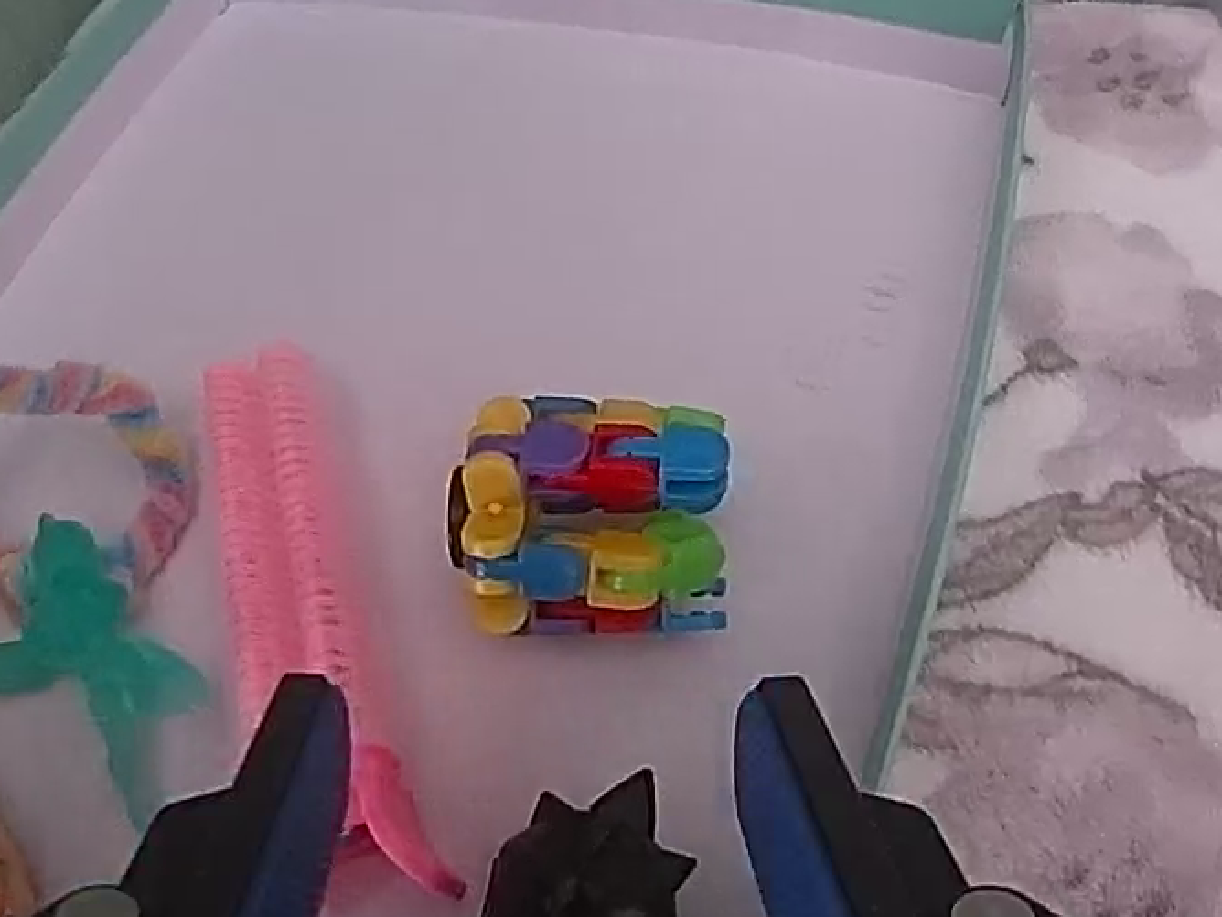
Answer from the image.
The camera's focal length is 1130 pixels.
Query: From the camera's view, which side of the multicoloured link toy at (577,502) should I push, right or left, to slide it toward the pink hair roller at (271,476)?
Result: Right
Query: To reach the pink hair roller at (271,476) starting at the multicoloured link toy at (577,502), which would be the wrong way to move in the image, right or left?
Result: Right
